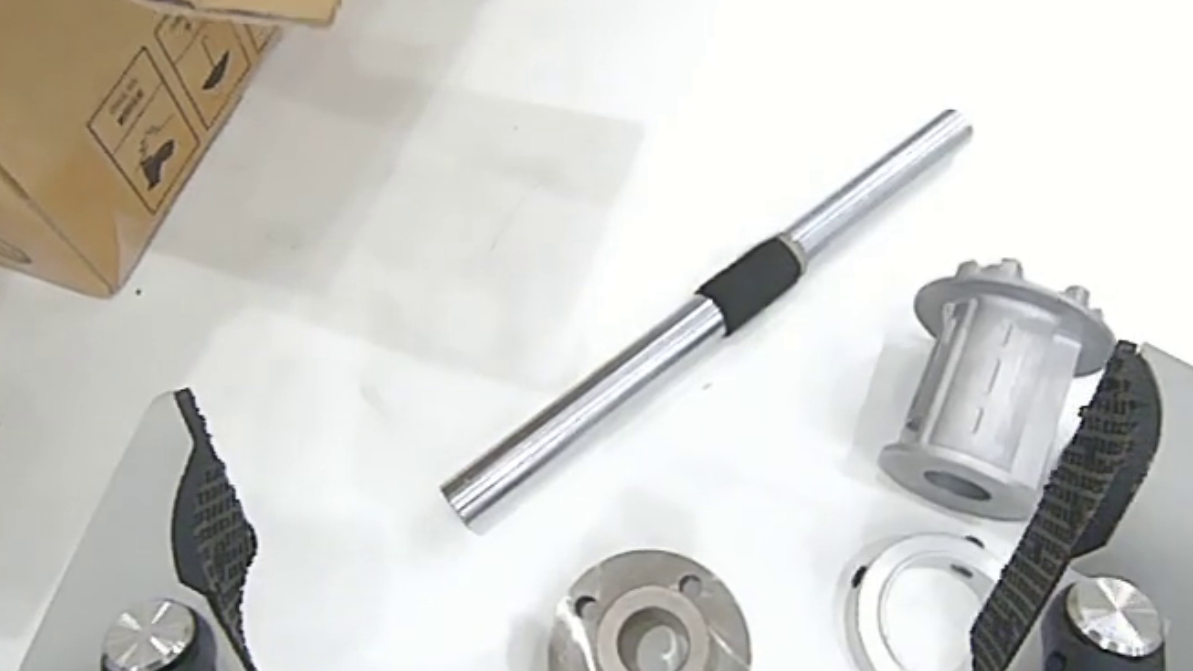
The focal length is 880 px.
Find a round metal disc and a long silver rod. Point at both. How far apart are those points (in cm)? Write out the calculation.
Round metal disc: at (645, 651), depth ≈ 24.1 cm
Long silver rod: at (695, 322), depth ≈ 27.7 cm
Difference across the image ≈ 9.2 cm
Depth difference = 27.7 - 24.1 = 3.6 cm
Total distance = sqrt(difference across the image^2 + depth difference^2) = sqrt(9.2^2 + 3.6^2) = 9.9 cm
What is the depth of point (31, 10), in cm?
21.7
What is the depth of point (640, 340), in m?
0.276
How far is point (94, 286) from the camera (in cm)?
28.1
